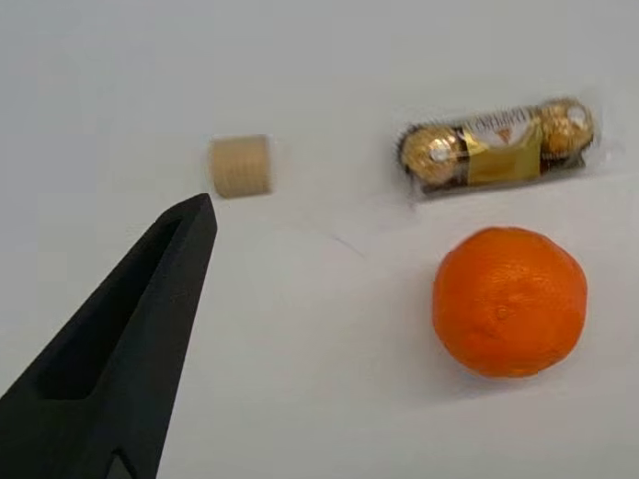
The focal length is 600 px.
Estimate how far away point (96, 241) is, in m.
0.34
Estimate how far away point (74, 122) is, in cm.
36.2
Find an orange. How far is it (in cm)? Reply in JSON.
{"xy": [509, 302], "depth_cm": 25.9}
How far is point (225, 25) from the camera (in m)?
0.38
